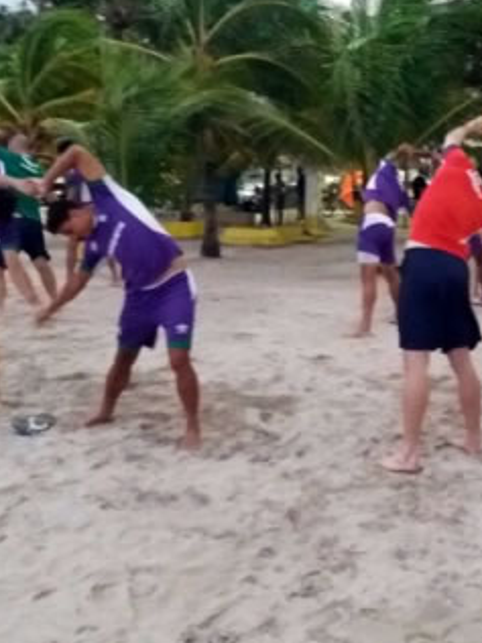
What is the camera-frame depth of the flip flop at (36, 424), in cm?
607.2
